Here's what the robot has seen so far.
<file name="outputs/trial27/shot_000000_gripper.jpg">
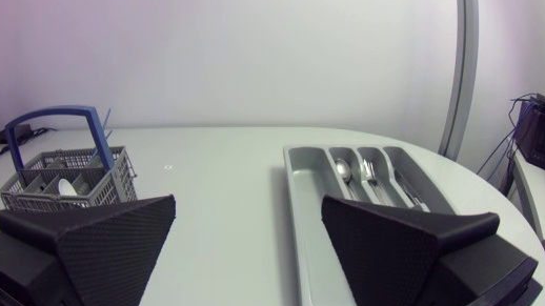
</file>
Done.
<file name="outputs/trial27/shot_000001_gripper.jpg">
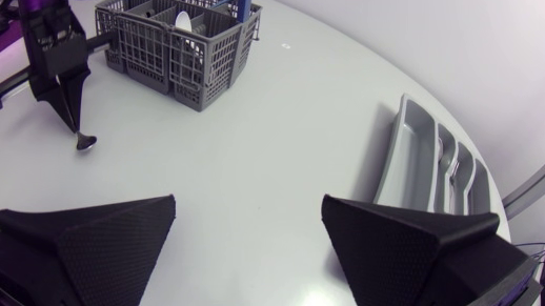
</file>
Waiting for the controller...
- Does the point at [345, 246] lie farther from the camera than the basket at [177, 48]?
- No
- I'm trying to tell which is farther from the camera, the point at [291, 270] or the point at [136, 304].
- The point at [291, 270]
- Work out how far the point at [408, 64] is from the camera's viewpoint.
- 60.8 centimetres
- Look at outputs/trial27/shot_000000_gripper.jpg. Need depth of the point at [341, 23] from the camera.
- 63.9 centimetres
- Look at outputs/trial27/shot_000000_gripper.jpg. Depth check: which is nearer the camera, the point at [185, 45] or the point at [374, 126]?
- The point at [185, 45]
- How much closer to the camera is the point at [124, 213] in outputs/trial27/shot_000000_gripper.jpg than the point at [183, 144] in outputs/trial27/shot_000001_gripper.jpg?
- 22.4 centimetres
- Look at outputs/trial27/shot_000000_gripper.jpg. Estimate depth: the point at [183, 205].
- 40.3 centimetres
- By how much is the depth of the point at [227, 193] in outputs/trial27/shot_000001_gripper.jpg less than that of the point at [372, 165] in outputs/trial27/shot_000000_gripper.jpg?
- 24.2 centimetres
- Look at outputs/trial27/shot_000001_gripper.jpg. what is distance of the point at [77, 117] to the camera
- 21.1 centimetres
